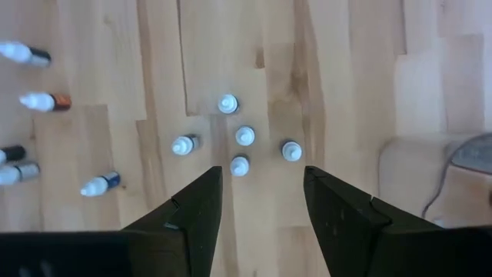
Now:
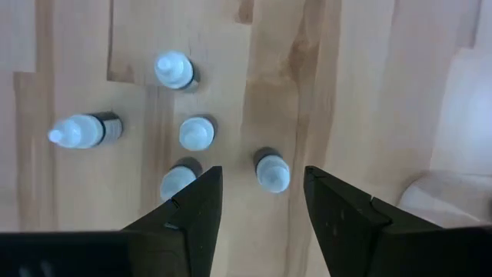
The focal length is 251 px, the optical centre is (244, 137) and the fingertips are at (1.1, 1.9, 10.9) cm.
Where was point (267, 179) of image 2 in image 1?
[289, 153]
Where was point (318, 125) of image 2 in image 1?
[316, 119]
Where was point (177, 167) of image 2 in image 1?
[236, 157]
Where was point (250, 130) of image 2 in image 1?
[275, 129]
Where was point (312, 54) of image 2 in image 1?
[304, 77]
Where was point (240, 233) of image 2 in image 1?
[278, 194]
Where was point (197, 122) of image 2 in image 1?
[244, 129]
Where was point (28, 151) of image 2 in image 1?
[147, 164]
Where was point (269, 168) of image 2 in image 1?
[289, 147]
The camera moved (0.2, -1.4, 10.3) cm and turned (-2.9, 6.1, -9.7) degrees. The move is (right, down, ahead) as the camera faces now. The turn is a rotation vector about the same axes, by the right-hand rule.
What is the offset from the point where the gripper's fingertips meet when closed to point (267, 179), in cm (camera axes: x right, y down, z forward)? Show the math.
Match in image 1: (289, 153)
Lens distortion: small
With the camera's turn undone = (289, 153) rotated by (2.9, -6.1, 9.7) degrees = (260, 145)
Shift in y = 145 - 179 = -34 px
Pixels from centre = 145 - 137 = 8 px
Depth = (focal length · move down - pixels from centre · move ahead) / shift = (251 · (-1.4) - 8 · 10.3) / (-34) = (-351.4 - 82.4) / (-34) = -433.8 / (-34) = 12.8 cm
Right of the camera = (x - centre x) · depth / focal length = (267 - 244) · 12.8 / 251 = 1.2 cm
Down from the camera = (y - centre y) · depth / focal length = (179 - 137) · 12.8 / 251 = 2.1 cm
From the fingertips = (right, down, depth) - fingertips = (1.2, 2.1, 12.8) - (1.1, 1.9, 10.9) = (0.1, 0.2, 1.9) cm
Between the fingers? no
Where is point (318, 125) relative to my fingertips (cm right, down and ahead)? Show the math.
Match in image 1: (316, 119)
Lens distortion: small
With the camera's turn undone = (316, 119) rotated by (2.9, -6.1, 9.7) degrees = (291, 117)
Shift in x = 291 - 318 = -27 px
Pixels from centre = 291 - 244 = 47 px
Depth = (focal length · move right - pixels from centre · move ahead) / shift = (251 · 0.2 - 47 · 10.3) / (-27) = (50.2 - 484.1) / (-27) = -433.9 / (-27) = 16.1 cm
Right of the camera = (x - centre x) · depth / focal length = (318 - 244) · 16.1 / 251 = 4.7 cm
Down from the camera = (y - centre y) · depth / focal length = (125 - 137) · 16.1 / 251 = -0.8 cm
From the fingertips = (right, down, depth) - fingertips = (4.7, -0.8, 16.1) - (1.1, 1.9, 10.9) = (3.6, -2.7, 5.2) cm
Between the fingers? no
